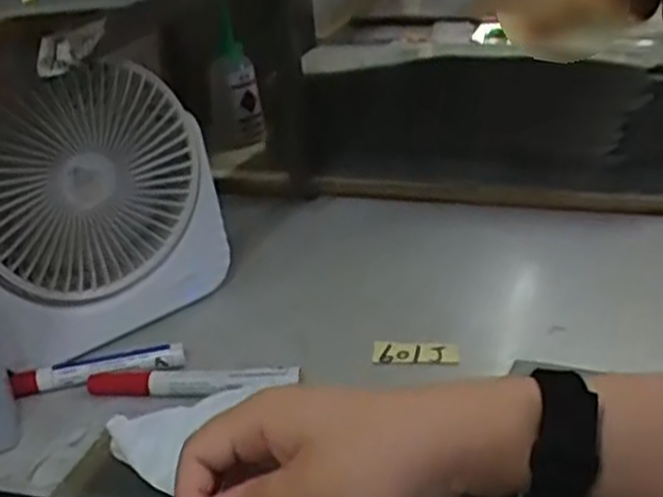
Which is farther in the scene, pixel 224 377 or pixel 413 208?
pixel 413 208

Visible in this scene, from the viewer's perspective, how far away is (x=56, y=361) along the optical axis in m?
0.57

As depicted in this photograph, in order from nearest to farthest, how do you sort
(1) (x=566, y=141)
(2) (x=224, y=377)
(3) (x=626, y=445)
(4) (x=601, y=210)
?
(3) (x=626, y=445) → (2) (x=224, y=377) → (4) (x=601, y=210) → (1) (x=566, y=141)

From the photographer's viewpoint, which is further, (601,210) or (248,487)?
(601,210)

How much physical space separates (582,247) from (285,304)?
29.7 cm

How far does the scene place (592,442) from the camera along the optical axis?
1.153 feet

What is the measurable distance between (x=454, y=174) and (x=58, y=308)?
47.7 cm

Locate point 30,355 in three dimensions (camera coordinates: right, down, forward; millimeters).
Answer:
(-209, 74, 556)

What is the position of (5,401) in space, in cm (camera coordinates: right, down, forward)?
(-20.5, 9.6, 50.4)

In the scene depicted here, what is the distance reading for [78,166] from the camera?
0.54 m

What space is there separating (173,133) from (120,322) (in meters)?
0.14

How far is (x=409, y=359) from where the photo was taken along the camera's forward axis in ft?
1.78

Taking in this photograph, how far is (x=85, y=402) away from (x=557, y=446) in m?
0.32

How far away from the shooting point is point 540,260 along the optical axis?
75.2 centimetres

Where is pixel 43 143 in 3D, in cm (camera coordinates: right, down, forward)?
(-18.5, -6.7, 51.3)

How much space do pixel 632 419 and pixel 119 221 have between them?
14.50 inches

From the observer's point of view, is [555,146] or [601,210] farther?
[555,146]

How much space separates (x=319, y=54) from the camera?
1024 millimetres

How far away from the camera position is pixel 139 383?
1.740ft

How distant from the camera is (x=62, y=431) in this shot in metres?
0.50

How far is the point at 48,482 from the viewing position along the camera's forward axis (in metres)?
0.47

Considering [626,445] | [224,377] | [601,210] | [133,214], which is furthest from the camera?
[601,210]

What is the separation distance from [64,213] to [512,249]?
40.1cm
